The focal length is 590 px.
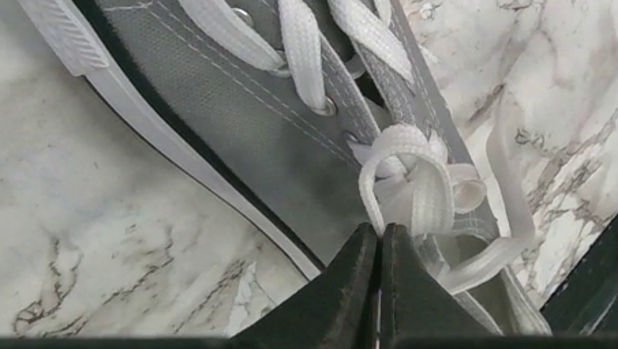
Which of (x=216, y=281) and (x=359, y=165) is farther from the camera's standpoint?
(x=216, y=281)

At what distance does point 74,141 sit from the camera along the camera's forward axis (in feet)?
0.570

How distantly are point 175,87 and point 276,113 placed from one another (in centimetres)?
2.8

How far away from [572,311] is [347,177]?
281 millimetres

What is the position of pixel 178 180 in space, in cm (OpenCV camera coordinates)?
(-4.0, 0.2, 19.4)

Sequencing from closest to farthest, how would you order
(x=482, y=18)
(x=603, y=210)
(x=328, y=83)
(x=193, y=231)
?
(x=328, y=83), (x=193, y=231), (x=482, y=18), (x=603, y=210)

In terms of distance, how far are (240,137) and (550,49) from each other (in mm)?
208

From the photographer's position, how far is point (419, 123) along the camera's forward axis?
0.162 meters

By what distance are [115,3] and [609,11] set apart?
11.79 inches

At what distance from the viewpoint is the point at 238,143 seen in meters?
0.168

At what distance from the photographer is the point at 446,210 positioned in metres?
0.162

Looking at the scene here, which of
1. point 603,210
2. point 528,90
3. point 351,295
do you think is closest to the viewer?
point 351,295

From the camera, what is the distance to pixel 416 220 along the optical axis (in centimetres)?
15.9

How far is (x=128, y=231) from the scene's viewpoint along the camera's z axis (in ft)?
0.620

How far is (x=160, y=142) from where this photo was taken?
0.554 ft

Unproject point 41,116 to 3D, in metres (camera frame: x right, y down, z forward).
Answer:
(-0.068, -0.015, 0.167)

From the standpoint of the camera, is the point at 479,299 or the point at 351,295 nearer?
the point at 351,295

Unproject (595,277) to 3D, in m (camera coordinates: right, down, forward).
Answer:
(0.207, 0.075, 0.401)

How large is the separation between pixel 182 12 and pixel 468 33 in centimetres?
15.5

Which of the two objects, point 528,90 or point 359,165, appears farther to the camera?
point 528,90

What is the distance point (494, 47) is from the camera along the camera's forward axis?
272mm

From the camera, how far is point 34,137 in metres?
0.168

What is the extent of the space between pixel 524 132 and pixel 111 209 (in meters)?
0.211
